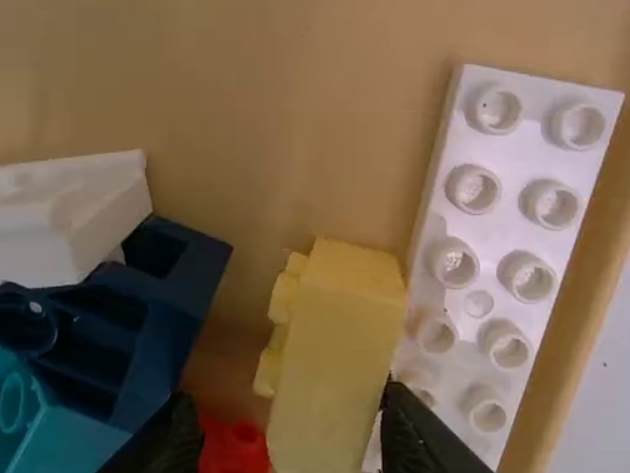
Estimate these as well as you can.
If you index the photo as a matrix with rows counted from the top, does the white block at (505,224) sit in a later row than the yellow block at (341,350)?

no

In a frame centered on the yellow block at (341,350) with image x pointing right, is the x coordinate of the white block at (505,224) positive or negative?

positive

If the white block at (505,224) were pushed sideways until it fit snugly against the yellow block at (341,350), which way would it travel in the photo, left or right?

left

If y increases upward from the bottom of the image, is the y of the white block at (505,224) minus the y of the yellow block at (341,350) positive or negative?

positive

